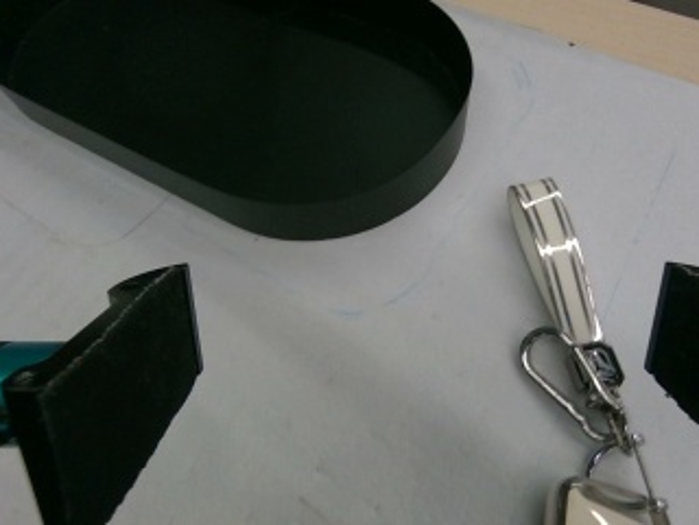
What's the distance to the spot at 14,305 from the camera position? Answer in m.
0.221 m
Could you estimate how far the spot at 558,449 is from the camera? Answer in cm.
16.6 cm
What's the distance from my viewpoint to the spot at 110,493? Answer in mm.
67 mm
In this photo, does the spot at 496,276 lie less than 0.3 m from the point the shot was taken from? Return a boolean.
true
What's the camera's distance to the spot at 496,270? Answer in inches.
7.9 in
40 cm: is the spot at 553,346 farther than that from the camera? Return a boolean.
false
